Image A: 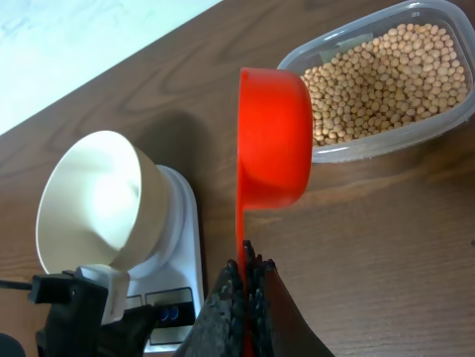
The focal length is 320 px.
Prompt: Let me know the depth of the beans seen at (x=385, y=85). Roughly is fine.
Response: 274 mm.

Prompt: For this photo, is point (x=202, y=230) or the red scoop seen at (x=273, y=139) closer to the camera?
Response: The red scoop seen at (x=273, y=139).

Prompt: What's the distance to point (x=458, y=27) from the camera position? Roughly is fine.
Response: 240 mm.

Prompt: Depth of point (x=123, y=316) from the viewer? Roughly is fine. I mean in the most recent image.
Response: 318 mm.

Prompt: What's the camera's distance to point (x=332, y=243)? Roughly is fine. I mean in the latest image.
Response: 307 mm.

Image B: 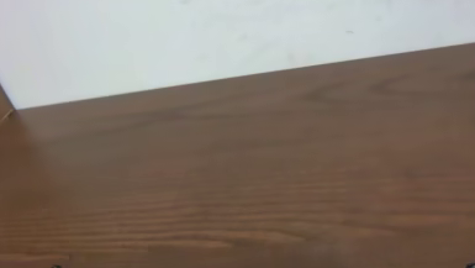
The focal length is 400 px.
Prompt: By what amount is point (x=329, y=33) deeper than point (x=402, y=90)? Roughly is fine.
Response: 99 mm.

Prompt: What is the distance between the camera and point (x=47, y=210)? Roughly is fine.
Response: 427 mm.

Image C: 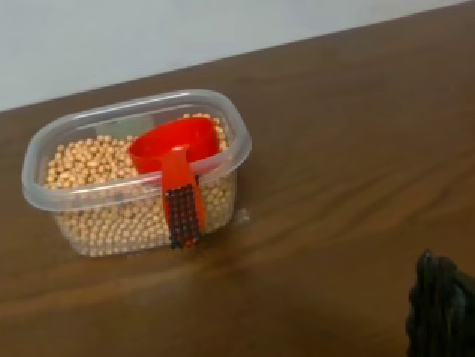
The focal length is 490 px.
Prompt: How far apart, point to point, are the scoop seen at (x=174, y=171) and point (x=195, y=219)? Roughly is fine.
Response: 46 mm.

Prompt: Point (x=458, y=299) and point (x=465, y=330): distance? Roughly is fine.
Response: 5 mm.

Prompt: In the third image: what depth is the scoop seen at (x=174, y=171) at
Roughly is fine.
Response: 292 mm.

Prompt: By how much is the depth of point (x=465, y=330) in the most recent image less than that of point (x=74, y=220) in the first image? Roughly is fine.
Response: 322 mm.

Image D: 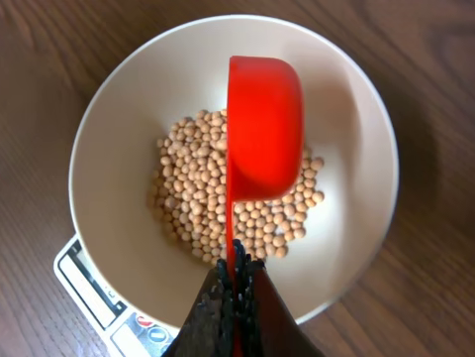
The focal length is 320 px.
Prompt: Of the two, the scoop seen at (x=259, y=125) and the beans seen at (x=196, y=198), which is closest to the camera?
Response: The scoop.

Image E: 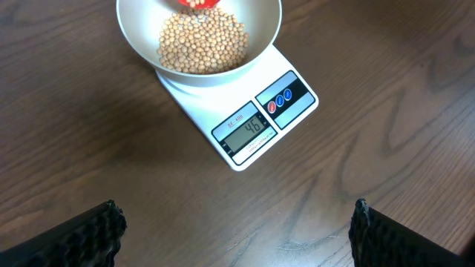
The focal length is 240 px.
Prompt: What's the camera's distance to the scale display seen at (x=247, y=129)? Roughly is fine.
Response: 301 mm.

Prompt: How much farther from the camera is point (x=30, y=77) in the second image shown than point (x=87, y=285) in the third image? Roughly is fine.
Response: 338 mm.

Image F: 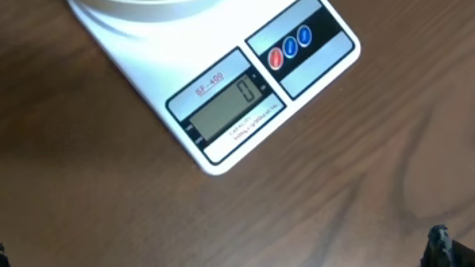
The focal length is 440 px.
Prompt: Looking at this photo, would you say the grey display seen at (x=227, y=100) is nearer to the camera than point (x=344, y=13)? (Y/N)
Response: Y.

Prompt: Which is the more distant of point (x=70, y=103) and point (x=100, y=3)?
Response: Point (x=70, y=103).

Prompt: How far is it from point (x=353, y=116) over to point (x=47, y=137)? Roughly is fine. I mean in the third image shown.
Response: 282 mm.

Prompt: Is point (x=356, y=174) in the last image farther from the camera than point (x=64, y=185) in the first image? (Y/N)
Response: N.

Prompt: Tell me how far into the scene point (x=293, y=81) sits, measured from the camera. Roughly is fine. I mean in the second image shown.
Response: 555 mm.

